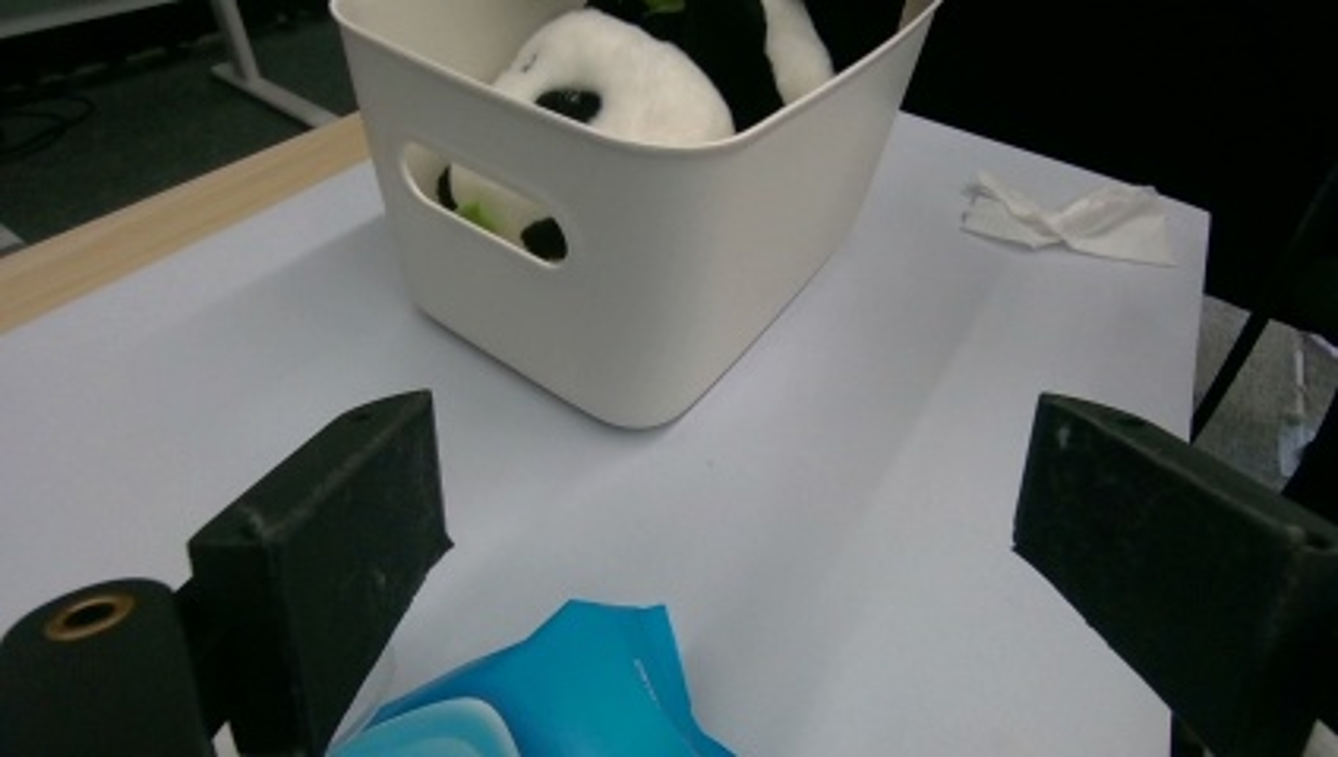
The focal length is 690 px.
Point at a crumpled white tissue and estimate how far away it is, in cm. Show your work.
Location: (1074, 222)
Opposite edges: (968, 200), (1168, 227)
Size in pixels = sqrt((1168 - 968)**2 + (227 - 200)**2) = 202 px
Real size ~ 14.1 cm
Depth = focal length * real size / size in pixels = 690 * 14.1 / 202 = 48.2 cm
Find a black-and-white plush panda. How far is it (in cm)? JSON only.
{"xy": [664, 61], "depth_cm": 28.6}
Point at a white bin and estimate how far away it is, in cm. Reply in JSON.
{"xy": [632, 269], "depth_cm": 23.7}
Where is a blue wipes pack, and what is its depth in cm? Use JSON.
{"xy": [550, 695], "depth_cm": 16.7}
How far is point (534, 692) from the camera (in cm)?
16.6
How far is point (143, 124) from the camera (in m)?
1.792
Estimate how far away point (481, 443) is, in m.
0.303
